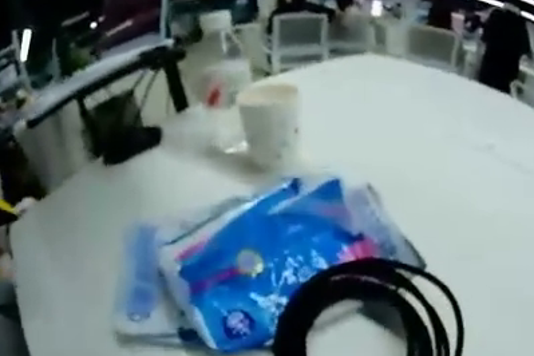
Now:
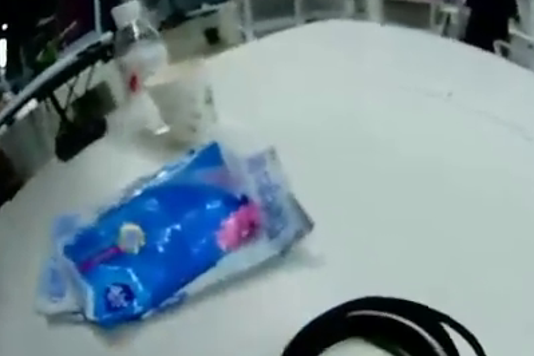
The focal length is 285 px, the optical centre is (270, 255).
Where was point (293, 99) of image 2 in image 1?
[361, 137]
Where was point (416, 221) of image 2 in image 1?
[485, 264]
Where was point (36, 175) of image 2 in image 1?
[78, 176]
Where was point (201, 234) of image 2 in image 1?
[320, 265]
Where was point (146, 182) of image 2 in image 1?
[243, 203]
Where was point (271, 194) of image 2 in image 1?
[384, 233]
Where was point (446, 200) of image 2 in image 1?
[503, 246]
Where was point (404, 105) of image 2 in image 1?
[458, 154]
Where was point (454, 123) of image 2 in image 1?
[499, 175]
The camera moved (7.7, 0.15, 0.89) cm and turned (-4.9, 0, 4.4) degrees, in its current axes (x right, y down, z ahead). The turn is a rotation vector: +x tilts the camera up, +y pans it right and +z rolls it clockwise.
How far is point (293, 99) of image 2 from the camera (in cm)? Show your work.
Match in image 1: (361, 137)
Lens distortion: too large to triangulate
Depth by eye ≈ 30.9 cm
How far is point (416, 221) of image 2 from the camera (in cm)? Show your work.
Match in image 1: (485, 264)
Lens distortion: too large to triangulate
Depth by eye ≈ 17.7 cm
